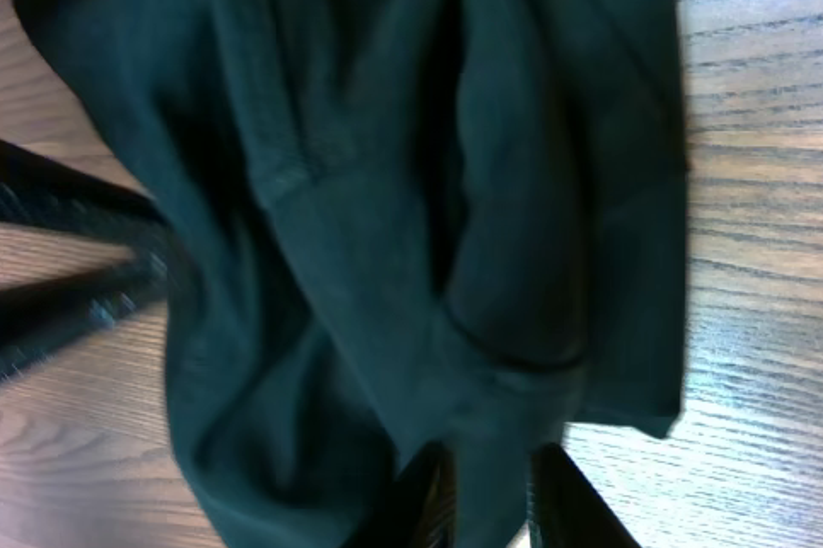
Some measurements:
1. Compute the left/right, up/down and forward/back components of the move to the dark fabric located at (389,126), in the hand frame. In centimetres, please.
3.3 to the left, then 3.8 up, then 11.1 forward
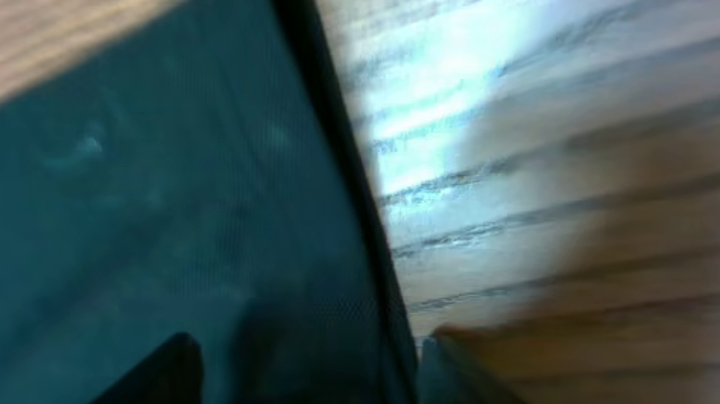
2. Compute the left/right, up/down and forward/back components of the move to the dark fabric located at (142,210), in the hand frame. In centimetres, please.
4.2 to the left, then 1.3 up, then 3.7 forward
